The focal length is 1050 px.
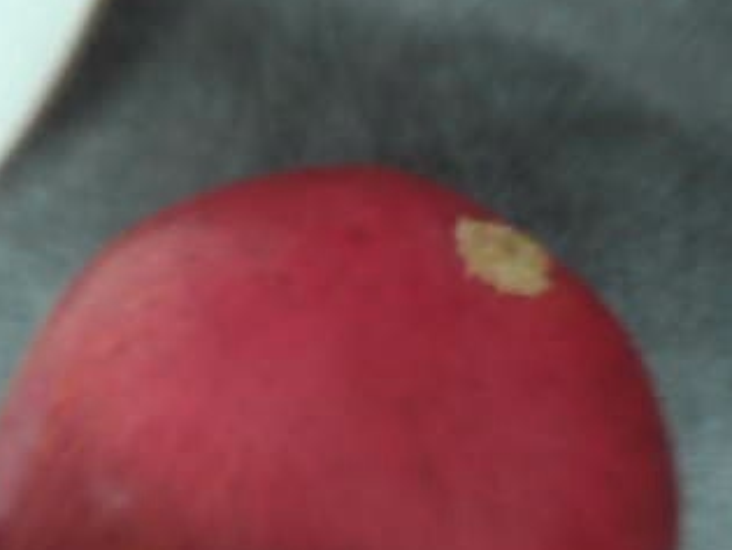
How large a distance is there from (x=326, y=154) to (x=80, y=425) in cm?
7.0

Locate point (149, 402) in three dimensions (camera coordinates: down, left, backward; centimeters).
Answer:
(1.2, 2.0, -9.5)

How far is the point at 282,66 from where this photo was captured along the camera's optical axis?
0.155m

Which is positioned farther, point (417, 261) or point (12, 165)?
point (12, 165)

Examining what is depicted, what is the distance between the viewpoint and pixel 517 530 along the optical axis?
93 millimetres

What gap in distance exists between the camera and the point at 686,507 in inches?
6.00

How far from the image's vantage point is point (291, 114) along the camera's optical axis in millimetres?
156

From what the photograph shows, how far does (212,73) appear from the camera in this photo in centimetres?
15.8

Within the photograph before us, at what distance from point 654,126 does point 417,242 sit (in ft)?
0.170

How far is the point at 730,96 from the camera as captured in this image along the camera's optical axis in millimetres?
139

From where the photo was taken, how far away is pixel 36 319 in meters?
0.176

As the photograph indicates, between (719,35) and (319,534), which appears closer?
(319,534)

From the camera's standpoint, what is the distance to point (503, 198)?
15.0cm

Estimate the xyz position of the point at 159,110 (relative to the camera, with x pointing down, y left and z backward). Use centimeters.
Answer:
(-2.5, 3.2, -16.1)

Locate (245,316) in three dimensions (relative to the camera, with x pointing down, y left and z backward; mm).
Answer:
(4, 11, -99)

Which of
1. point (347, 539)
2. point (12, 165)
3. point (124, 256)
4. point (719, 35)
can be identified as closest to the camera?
point (347, 539)

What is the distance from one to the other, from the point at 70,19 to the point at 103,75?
25 mm

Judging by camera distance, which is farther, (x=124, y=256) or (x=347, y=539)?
(x=124, y=256)

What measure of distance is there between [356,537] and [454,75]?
0.079m

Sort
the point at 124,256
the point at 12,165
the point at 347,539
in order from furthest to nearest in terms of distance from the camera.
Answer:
the point at 12,165
the point at 124,256
the point at 347,539

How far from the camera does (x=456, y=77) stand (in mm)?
148

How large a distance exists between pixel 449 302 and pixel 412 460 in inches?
0.68
